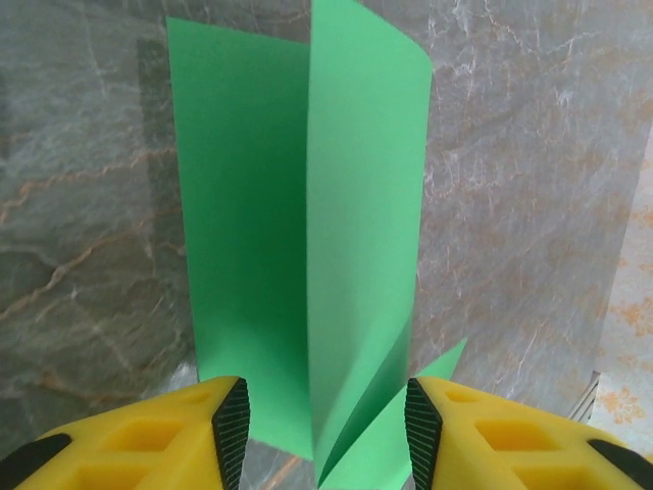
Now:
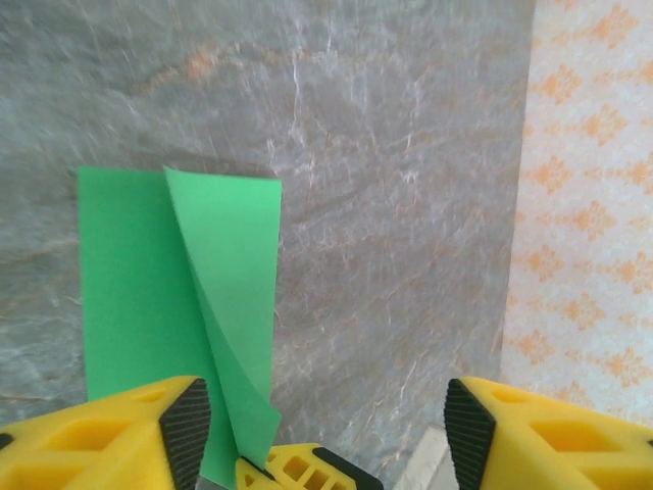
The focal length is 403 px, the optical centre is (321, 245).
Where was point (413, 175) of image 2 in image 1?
[567, 96]
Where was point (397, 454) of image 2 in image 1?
hidden
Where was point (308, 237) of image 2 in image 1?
[459, 170]
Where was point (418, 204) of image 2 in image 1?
[566, 137]
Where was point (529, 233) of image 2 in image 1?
[652, 183]
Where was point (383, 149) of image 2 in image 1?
[544, 55]
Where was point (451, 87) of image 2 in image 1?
out of view
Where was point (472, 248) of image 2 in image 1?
[602, 198]
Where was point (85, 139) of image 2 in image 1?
out of view
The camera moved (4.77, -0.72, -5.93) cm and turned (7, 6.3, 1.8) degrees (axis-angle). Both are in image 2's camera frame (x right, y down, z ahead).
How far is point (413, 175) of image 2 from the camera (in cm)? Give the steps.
Match in image 1: (567, 96)
Lens distortion: small
With the camera's turn undone = (567, 96) rotated by (-7, -6.3, -1.8) degrees = (499, 150)
Disparity in x = 499 − 413 = 86 px
Pixels from centre = 499 − 321 = 178 px
Depth = (focal length × move right − pixels from centre × move ahead) ÷ disparity = (403 × 4.77 − 178 × (-5.93)) ÷ 86 = (1922.31 − (-1055.54)) ÷ 86 = 2977.85 ÷ 86 = 34.6 cm
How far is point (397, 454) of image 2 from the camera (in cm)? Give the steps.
Match in image 1: hidden, so can't triangulate
Depth ≈ 37.2 cm
